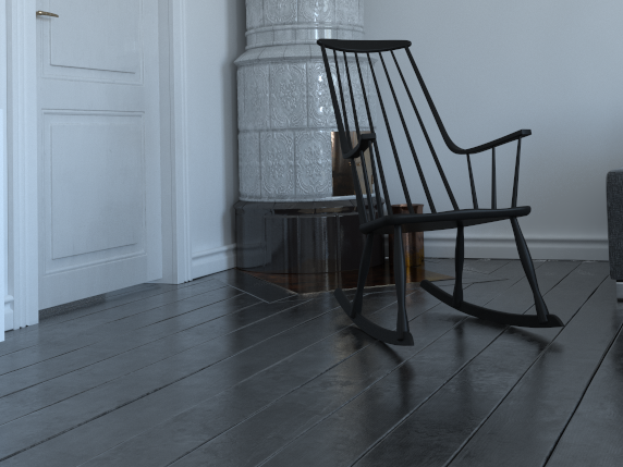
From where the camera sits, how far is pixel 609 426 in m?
2.09

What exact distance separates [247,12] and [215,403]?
2.79 m

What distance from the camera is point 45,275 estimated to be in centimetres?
372

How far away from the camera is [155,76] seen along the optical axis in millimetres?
4327

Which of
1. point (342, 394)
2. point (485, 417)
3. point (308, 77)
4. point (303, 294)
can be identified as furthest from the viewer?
point (308, 77)

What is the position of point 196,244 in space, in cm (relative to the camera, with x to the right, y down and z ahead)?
(-54, 4, 460)

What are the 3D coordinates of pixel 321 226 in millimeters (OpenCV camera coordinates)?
(50, -33, 4566)

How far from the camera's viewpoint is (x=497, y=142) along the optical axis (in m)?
3.18

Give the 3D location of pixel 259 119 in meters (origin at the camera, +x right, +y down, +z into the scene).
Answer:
(-0.25, -0.55, 4.62)

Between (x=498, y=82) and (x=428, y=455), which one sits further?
(x=498, y=82)

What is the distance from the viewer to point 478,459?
1.91 m

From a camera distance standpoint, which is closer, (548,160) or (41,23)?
(41,23)

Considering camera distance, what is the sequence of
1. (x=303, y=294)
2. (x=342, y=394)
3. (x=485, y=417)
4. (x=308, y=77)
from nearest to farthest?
(x=485, y=417) < (x=342, y=394) < (x=303, y=294) < (x=308, y=77)

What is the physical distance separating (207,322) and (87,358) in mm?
581

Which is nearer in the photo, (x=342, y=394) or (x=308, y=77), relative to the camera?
(x=342, y=394)

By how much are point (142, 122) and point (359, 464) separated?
264 cm

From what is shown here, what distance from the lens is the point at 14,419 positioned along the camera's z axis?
2.34m

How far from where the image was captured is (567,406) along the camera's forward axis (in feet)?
7.37

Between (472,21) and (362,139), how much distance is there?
2184 mm

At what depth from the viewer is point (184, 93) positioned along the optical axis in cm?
440

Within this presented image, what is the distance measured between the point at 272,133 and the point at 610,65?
5.51 ft

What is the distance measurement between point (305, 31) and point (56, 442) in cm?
282

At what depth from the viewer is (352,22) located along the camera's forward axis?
15.3ft
